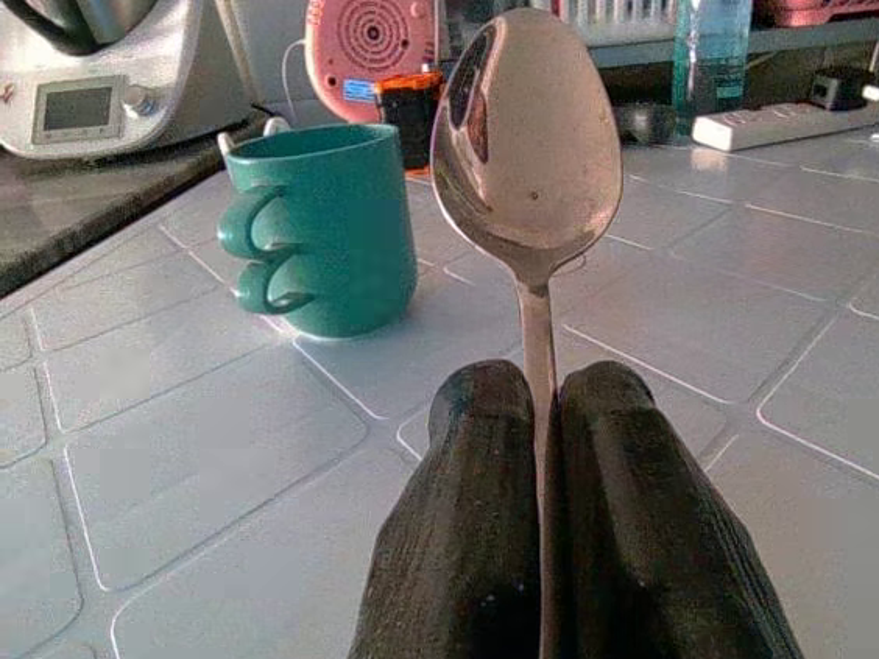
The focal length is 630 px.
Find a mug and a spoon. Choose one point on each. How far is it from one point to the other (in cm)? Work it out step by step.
Mug: pixel (321, 226), depth ≈ 27.4 cm
Spoon: pixel (527, 156), depth ≈ 12.6 cm
Offset in the image plane ≈ 8.5 cm
Depth offset = 27.4 - 12.6 = 14.8 cm
Distance = sqrt(offset in the image plane^2 + depth offset^2) = sqrt(8.5^2 + 14.8^2) = 17.1 cm
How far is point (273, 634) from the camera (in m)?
0.165
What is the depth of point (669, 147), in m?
0.608
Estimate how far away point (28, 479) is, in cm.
23.3
